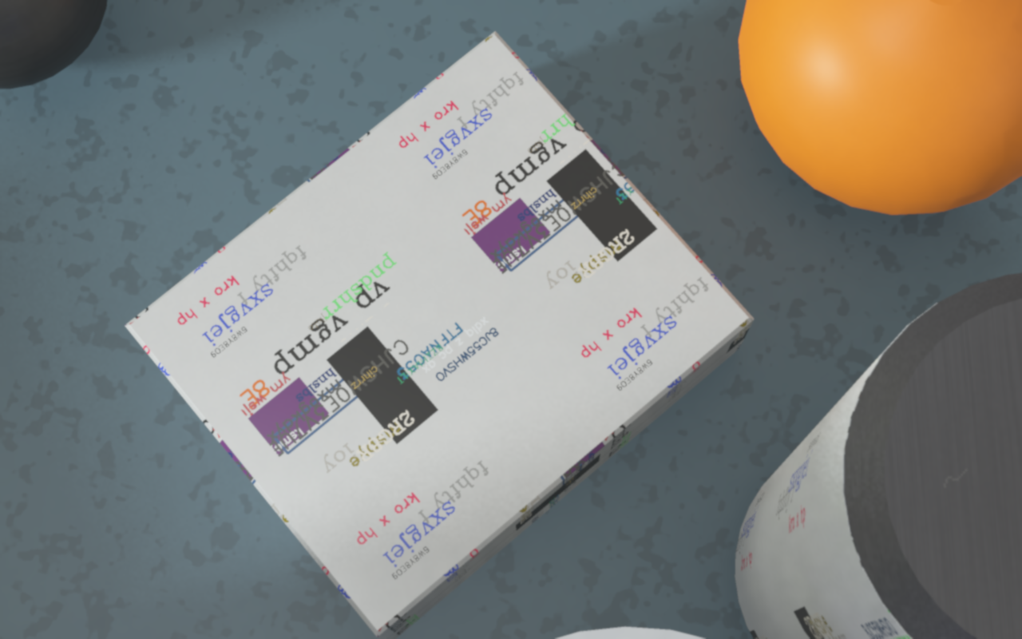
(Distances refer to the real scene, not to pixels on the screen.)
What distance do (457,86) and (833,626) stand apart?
13.4cm

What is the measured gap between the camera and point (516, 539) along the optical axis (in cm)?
34.1

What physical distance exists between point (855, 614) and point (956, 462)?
0.030m

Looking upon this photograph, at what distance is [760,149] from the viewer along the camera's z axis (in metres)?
0.358

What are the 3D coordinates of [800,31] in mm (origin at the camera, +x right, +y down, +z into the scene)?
(51, -51, 311)

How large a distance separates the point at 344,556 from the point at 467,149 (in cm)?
7.9

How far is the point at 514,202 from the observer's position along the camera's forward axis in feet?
1.074

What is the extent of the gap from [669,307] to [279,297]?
2.82 inches

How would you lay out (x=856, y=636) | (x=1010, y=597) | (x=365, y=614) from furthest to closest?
(x=365, y=614) > (x=856, y=636) > (x=1010, y=597)

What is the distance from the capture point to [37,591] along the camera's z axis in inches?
13.41

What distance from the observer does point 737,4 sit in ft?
1.198

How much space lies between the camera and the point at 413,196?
0.328 m

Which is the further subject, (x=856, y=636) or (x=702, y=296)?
(x=702, y=296)

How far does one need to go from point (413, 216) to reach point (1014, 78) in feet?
0.360

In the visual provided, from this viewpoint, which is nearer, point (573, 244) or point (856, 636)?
point (856, 636)

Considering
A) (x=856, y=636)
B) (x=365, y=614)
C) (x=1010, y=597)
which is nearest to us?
(x=1010, y=597)

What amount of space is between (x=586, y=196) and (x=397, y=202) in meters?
0.035

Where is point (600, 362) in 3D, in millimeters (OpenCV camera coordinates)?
(16, 8, 320)

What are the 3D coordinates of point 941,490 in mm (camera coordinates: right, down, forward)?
(51, 20, 208)

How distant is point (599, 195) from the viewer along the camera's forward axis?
1.074 feet

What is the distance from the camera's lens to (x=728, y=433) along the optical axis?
0.345m

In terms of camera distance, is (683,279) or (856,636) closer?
(856,636)

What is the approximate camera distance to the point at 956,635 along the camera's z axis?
0.672ft
